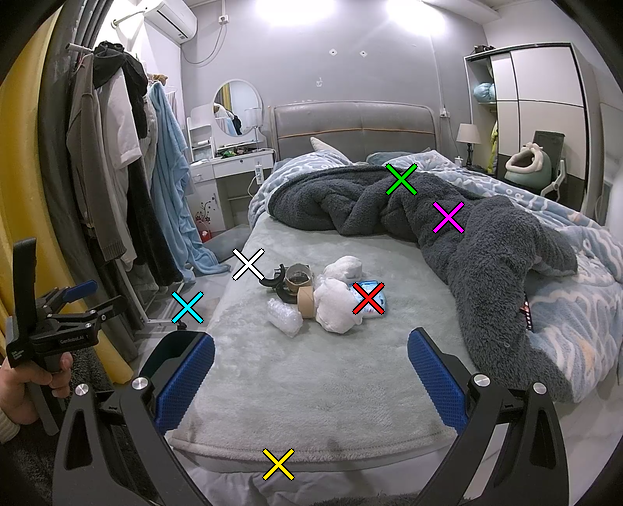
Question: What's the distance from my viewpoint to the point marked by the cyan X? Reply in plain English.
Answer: Depth: 1135 millimetres.

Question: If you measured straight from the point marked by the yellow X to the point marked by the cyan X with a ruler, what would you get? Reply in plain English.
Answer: Estimated: 1150 millimetres.

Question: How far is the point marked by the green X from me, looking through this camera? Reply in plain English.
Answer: 548 millimetres or so.

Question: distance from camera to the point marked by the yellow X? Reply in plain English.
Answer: 168 millimetres or so.

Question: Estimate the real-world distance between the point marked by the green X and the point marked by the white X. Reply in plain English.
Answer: Estimated: 431 millimetres.

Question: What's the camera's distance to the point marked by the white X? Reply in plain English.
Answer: 548 millimetres from the camera.

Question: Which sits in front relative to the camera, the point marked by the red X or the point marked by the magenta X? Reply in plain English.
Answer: Looks like the point marked by the red X.

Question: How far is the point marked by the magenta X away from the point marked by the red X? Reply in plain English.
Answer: It's about 242 millimetres.

